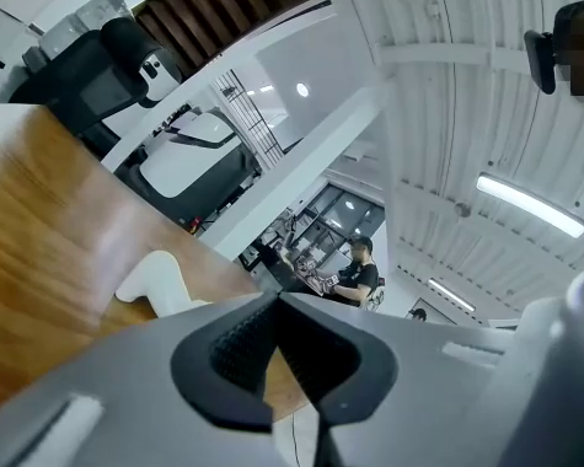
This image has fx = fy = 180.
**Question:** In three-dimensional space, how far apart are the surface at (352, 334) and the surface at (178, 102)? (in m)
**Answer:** Straight line: 1.31 meters.

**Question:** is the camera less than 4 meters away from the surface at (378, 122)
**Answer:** Yes.

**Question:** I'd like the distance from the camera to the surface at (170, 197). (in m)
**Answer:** 1.23 meters.

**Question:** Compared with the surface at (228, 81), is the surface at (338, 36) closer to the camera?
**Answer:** Yes.

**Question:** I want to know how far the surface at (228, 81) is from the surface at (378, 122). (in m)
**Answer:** About 5.79 meters, straight-line.

